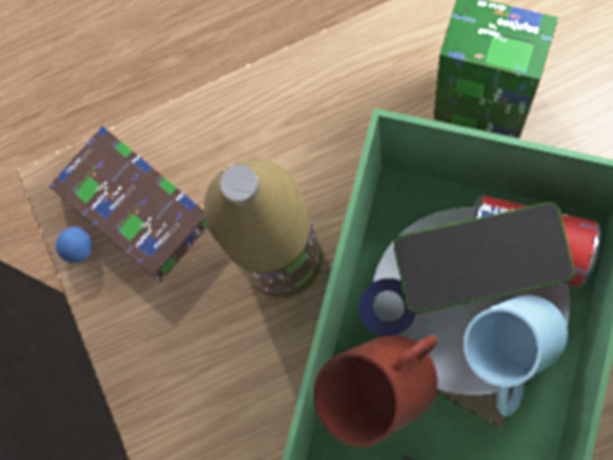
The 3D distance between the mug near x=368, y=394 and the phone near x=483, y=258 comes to 7.3 inches.
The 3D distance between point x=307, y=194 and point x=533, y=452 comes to 14.4 inches.
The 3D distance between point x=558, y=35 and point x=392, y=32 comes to 7.2 inches.
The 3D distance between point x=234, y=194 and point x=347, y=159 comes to 13.5 inches.
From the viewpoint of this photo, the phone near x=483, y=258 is 39.1 inches away.
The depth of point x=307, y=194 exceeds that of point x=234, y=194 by 12.5 inches.
